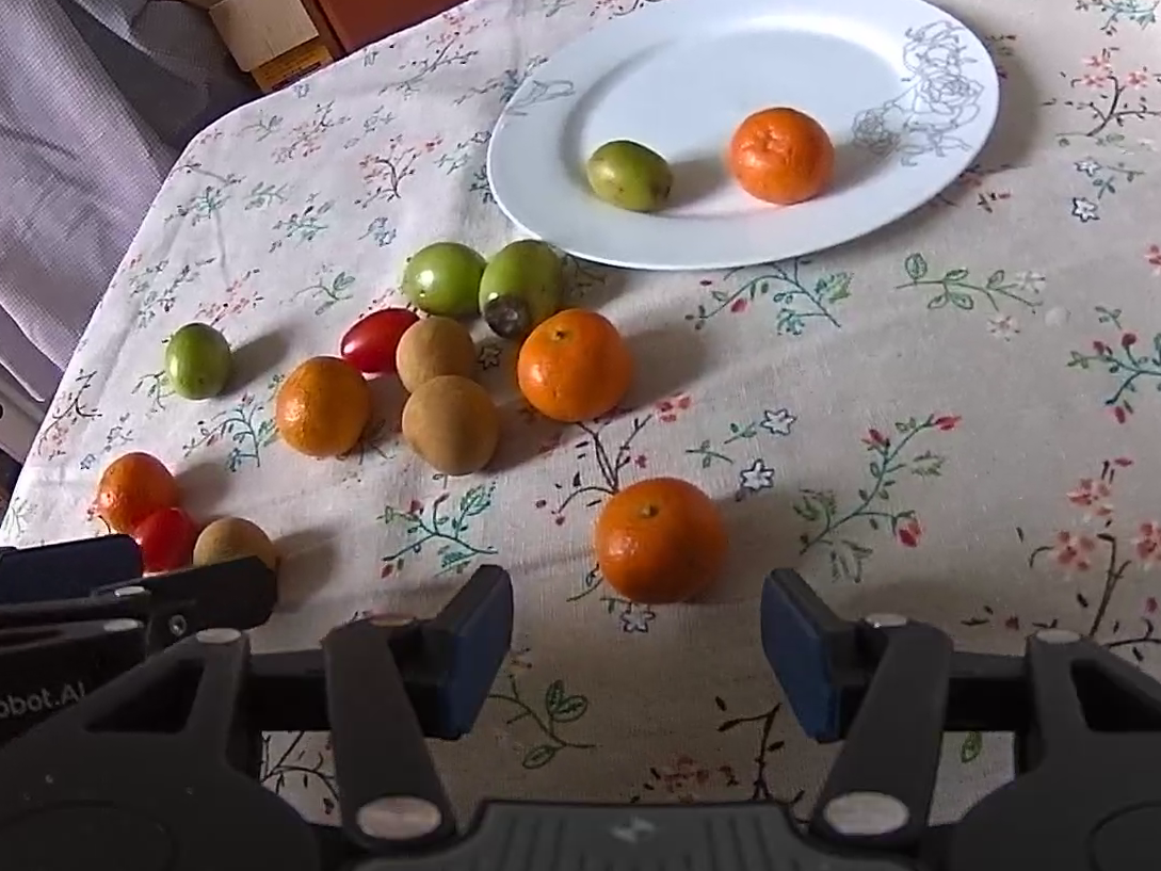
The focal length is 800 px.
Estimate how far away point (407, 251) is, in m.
0.31
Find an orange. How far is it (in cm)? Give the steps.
Location: (662, 539)
Endpoints: (596, 552), (725, 529)
Apparent span = √((725 − 596)² + (552 − 529)²) = 131 px
Real span ≈ 3.0 cm
Depth = focal length × real span ÷ apparent span = 800 × 3.0 ÷ 131 = 18.3 cm
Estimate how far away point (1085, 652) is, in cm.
7.8
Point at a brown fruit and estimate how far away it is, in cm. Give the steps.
Location: (449, 424)
Endpoints: (418, 389), (490, 460)
Apparent span = √((490 − 418)² + (460 − 389)²) = 101 px
Real span ≈ 2.9 cm
Depth = focal length × real span ÷ apparent span = 800 × 2.9 ÷ 101 = 23.0 cm
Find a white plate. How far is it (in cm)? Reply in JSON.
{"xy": [899, 82], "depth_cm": 28.6}
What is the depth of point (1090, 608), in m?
0.15
